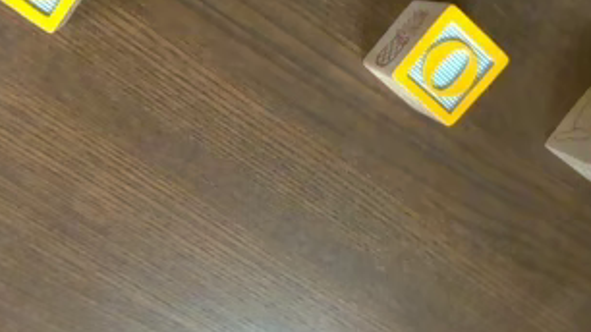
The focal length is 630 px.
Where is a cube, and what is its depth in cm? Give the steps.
Location: (437, 60)
Opposite edges: (394, 22), (478, 95)
Size in pixels = sqrt((478 - 394)^2 + (95 - 22)^2) = 111 px
Physical size ≈ 4.1 cm
Depth = focal length * physical size / size in pixels = 630 * 4.1 / 111 = 23.3 cm
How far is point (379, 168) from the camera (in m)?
0.255
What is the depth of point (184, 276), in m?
0.264
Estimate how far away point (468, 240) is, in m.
0.269
